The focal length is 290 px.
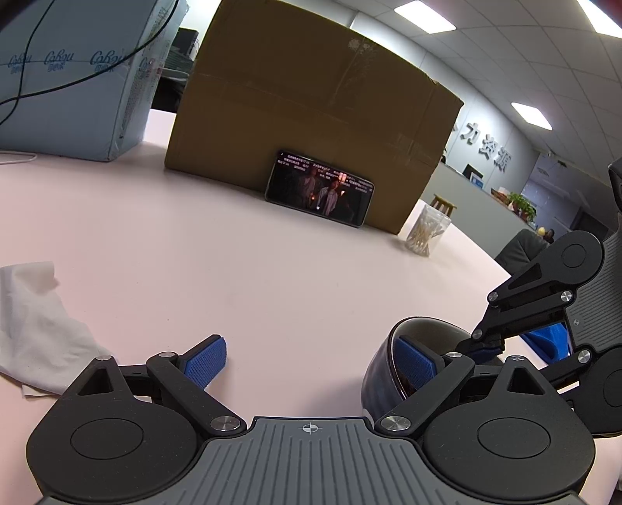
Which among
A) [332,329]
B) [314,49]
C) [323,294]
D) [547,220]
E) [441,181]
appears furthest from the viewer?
[547,220]

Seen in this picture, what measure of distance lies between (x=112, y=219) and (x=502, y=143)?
5.429 meters

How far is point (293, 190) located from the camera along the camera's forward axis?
0.383 metres

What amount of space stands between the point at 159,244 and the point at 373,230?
331 millimetres

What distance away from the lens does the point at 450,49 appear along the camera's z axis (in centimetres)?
262.2

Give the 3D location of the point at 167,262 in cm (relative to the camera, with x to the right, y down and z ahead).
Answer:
(-11.0, -0.5, 20.0)

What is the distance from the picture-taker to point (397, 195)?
44.4 cm

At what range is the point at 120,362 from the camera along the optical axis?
11.8 centimetres

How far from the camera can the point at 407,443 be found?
5.4cm

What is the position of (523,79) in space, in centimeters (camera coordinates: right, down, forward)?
(252.6, -226.9, 220.5)

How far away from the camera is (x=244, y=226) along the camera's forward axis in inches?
11.59

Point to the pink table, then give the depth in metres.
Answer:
(272, 272), 0.247 metres

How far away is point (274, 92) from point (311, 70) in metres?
0.058

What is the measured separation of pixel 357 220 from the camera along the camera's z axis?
0.426 m

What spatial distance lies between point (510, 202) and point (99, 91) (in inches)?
159.76

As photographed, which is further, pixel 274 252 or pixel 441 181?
pixel 441 181

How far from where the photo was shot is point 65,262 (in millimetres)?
148

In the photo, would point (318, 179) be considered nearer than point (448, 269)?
Yes
